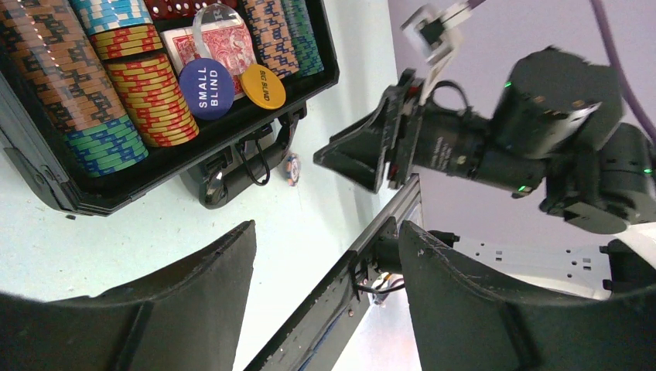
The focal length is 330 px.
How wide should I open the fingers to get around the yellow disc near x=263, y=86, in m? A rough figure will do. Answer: Roughly 0.04 m.
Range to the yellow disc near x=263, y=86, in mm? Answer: Roughly 311 mm.
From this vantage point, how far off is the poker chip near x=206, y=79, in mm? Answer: Roughly 261 mm.
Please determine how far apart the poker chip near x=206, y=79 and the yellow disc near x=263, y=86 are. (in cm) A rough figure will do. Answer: Roughly 6 cm.
